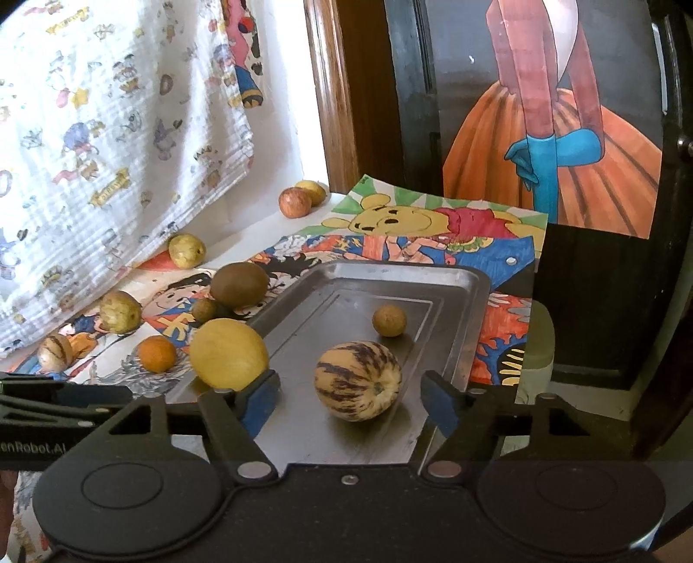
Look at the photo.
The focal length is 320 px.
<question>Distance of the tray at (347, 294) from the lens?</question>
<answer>33.9 cm or so.</answer>
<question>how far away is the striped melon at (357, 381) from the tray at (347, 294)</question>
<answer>That's roughly 17.2 cm.</answer>
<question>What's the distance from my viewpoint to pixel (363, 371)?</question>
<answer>It's roughly 17.7 cm from the lens.</answer>
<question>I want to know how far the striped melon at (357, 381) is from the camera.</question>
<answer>Its depth is about 17.5 cm.</answer>
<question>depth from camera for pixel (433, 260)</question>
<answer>Looks like 35.1 cm.</answer>
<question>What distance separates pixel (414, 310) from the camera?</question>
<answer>29.4 cm.</answer>
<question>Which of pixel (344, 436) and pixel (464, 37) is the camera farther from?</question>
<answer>Probably pixel (464, 37).</answer>
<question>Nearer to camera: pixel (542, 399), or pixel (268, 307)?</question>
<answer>Pixel (542, 399), I think.</answer>
